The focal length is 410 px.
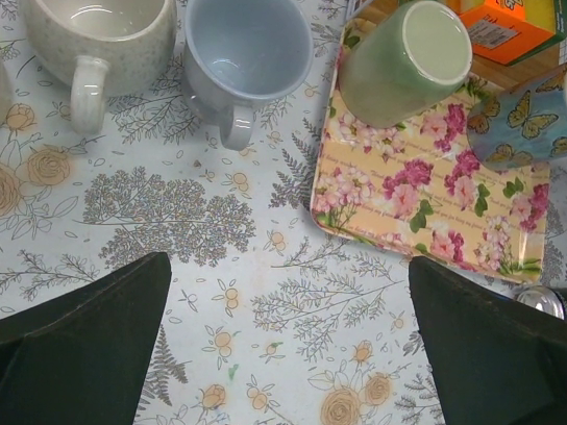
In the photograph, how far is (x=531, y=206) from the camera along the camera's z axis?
47.2cm

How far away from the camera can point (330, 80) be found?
39.1 centimetres

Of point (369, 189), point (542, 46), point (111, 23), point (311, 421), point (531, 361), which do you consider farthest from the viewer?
point (542, 46)

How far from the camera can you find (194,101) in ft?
1.06

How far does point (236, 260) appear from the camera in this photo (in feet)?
1.11

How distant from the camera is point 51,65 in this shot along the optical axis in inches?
10.20

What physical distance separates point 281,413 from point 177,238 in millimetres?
169

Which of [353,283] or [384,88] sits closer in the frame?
[384,88]

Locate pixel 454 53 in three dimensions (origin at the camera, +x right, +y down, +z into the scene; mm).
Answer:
(139, -129, 327)

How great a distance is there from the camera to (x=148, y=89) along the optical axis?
326 mm

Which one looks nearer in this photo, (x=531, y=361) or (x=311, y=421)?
(x=531, y=361)

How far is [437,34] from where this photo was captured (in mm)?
324

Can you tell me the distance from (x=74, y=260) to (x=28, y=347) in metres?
0.24

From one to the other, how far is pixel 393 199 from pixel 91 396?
1.130ft

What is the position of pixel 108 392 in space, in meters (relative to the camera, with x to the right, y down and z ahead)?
(-0.044, 0.046, 0.103)

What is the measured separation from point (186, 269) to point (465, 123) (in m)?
0.34

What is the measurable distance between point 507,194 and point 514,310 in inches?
16.63

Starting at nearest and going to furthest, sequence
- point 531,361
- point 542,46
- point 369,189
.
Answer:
point 531,361, point 369,189, point 542,46

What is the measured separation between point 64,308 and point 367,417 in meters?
0.34

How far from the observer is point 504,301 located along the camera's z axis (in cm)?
9.7

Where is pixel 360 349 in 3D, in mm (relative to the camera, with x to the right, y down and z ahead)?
(70, 126, 372)

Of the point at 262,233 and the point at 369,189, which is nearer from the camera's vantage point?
the point at 262,233

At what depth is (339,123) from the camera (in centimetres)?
38.5
